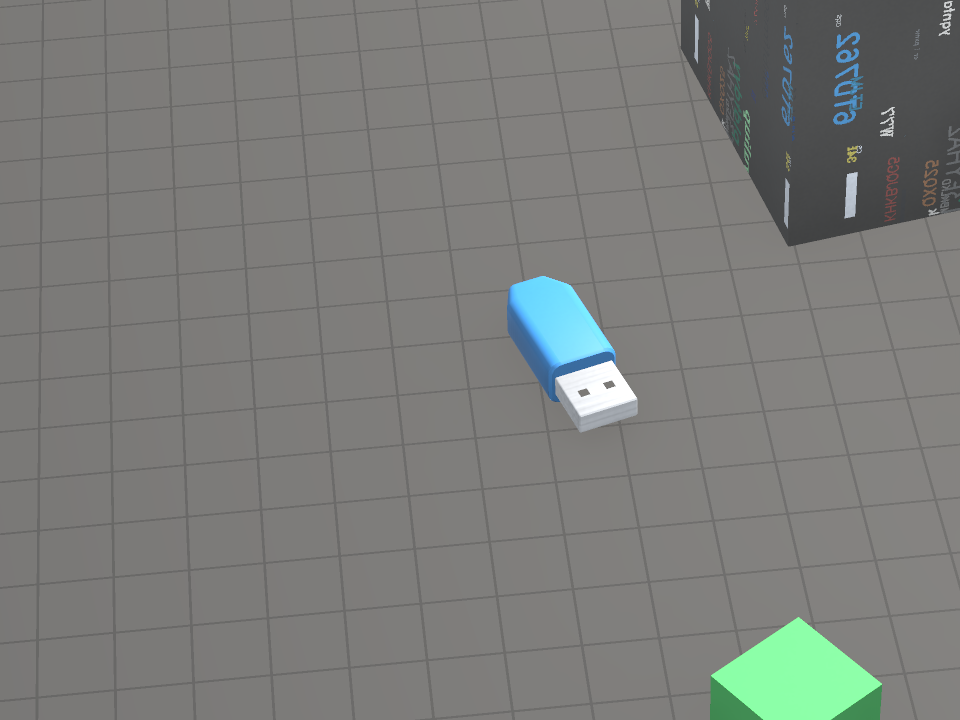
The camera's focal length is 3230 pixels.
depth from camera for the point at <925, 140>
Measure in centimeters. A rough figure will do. From where the picture was taken, the point at <925, 140> is about 64 cm away.
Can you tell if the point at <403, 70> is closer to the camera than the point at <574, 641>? No
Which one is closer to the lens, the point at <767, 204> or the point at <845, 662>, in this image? Of the point at <845, 662> and the point at <767, 204>, the one nearer the lens is the point at <845, 662>.
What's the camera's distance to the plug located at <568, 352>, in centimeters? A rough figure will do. The z-distance from the camera to the plug located at <568, 352> is 62 cm.
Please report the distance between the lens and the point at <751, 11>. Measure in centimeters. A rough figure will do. The point at <751, 11> has a depth from the camera of 64 cm.
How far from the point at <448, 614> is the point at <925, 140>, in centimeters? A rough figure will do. In the real scene, the point at <925, 140> and the point at <448, 614> are separated by 14 cm, point to point.
